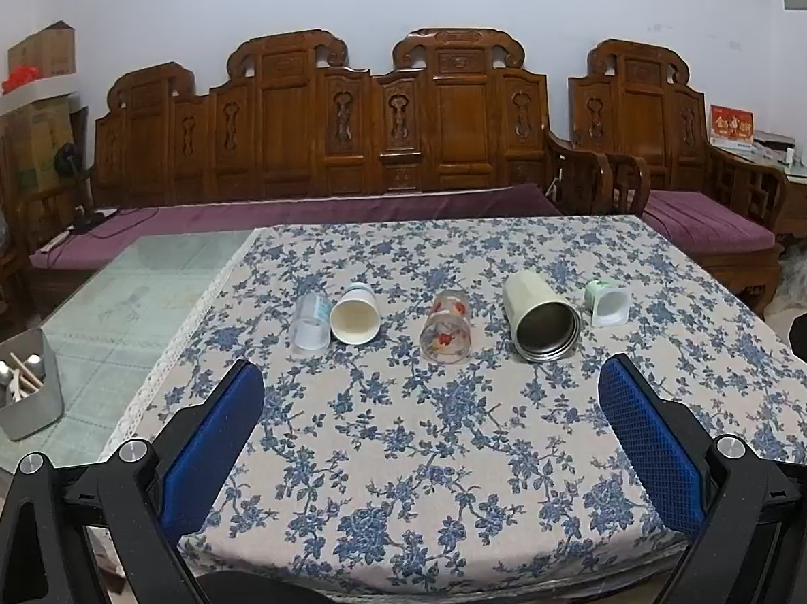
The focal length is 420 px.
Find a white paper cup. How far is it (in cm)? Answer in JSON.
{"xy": [355, 316], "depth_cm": 56.6}
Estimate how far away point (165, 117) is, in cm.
153.3
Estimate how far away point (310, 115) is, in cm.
157.1
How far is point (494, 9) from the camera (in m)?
1.498
